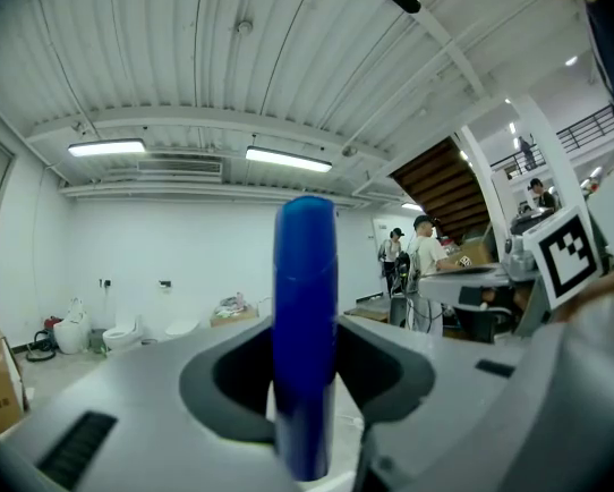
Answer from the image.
Question: I need to know: is pixel column 329, row 96 over 70 centimetres from the camera?
(A) No
(B) Yes
Answer: (B) Yes

Question: How much extra distance from the camera does pixel column 288, row 181 have compared with pixel column 299, row 145?
(A) 64 centimetres
(B) 101 centimetres
Answer: (B) 101 centimetres

Question: Hey, which is nearer the camera, pixel column 220, row 84 or pixel column 170, row 235?
(A) pixel column 220, row 84
(B) pixel column 170, row 235
Answer: (A) pixel column 220, row 84

Question: What distance is pixel column 254, row 90 from the camera at?
(A) 244 centimetres
(B) 34 centimetres
(C) 66 centimetres
(D) 127 centimetres
Answer: (D) 127 centimetres

